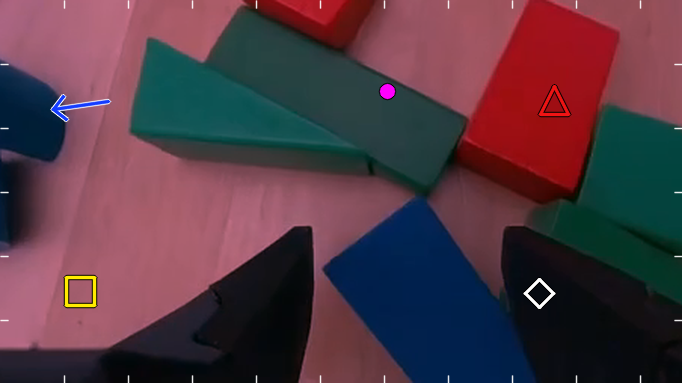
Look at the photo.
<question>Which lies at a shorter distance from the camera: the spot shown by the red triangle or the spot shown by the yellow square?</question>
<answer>the spot shown by the red triangle</answer>
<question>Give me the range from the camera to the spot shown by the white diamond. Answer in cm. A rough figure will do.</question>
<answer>about 9 centimeters</answer>
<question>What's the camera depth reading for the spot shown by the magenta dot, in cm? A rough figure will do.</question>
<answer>about 13 centimeters</answer>
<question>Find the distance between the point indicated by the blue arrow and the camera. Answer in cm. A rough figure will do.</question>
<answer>about 15 centimeters</answer>
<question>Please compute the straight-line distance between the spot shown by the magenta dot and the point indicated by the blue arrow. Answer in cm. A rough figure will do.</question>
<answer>about 10 centimeters</answer>
